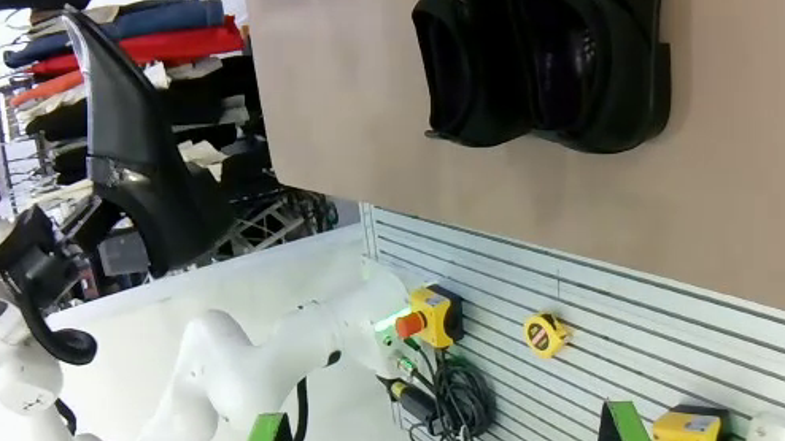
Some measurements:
### gripper aperture needed for the tape measure at column 549, row 335?
~59 mm

### Give the depth of the tape measure at column 549, row 335 relative to the camera.
~746 mm

